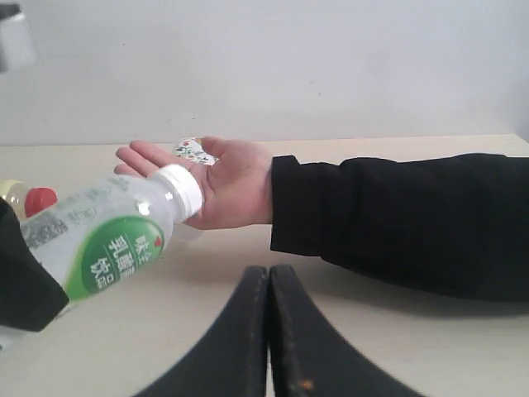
(1) Which direction, right or left, do you sweep the black sleeve at column 397, row 224 to get it closer to the gripper, as the camera sees it?
Solution: left
(2) In the camera's image, would moving the bottle at column 116, row 236 straight to the left head it toward the black sleeve at column 397, row 224?
Solution: no
(3) If the gripper traveled in a straight line from the camera to each object, which trip would be longer, the bottle at column 116, row 236 or the black sleeve at column 397, row 224?
Solution: the black sleeve
(4) Would a leftward sideways sweep of the gripper, in the camera's view, be the direction that could clip the bottle at column 116, row 236?
Solution: yes
(5) If you ran a tape measure from the lens to each object, which of the bottle at column 116, row 236 or the black sleeve at column 397, row 224 would give the smaller reading?
Solution: the bottle
